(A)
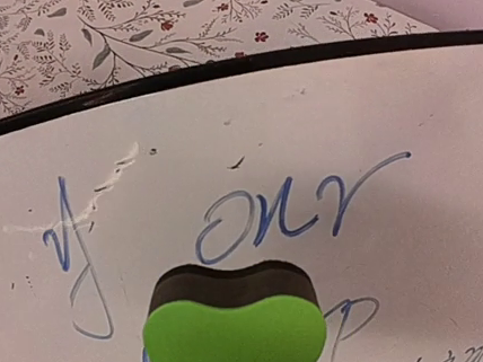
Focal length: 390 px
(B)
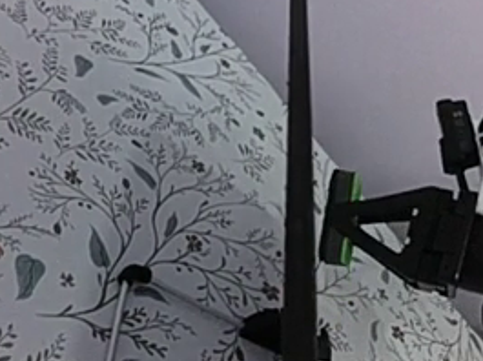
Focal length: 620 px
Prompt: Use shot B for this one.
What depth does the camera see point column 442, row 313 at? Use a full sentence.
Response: The distance from the camera to point column 442, row 313 is 66.5cm.

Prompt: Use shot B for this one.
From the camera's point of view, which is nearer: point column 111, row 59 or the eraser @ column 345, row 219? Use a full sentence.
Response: When point column 111, row 59 and the eraser @ column 345, row 219 are compared by distance to the camera, the closer is the eraser @ column 345, row 219.

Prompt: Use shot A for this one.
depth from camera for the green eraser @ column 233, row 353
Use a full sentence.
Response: From the lens, the green eraser @ column 233, row 353 is about 7.3cm away.

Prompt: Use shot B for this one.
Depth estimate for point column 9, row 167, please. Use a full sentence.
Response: The distance from the camera to point column 9, row 167 is 39.7cm.

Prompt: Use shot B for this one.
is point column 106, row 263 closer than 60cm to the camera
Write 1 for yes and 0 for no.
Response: 1

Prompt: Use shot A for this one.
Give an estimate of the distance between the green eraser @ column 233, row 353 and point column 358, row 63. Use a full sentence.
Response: The green eraser @ column 233, row 353 and point column 358, row 63 sit about 10.3cm from each other.

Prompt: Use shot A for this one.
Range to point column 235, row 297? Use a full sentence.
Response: Along the camera's viewing axis, point column 235, row 297 is 7.5cm out.

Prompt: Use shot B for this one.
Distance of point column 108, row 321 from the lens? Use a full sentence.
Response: Point column 108, row 321 has a depth from the camera of 37.3cm.

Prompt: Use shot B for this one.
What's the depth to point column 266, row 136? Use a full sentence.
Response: The scene depth at point column 266, row 136 is 65.6cm.

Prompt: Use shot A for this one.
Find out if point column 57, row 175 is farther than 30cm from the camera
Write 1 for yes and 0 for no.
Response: 0

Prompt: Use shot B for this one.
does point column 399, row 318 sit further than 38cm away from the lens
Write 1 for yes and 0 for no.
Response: 1

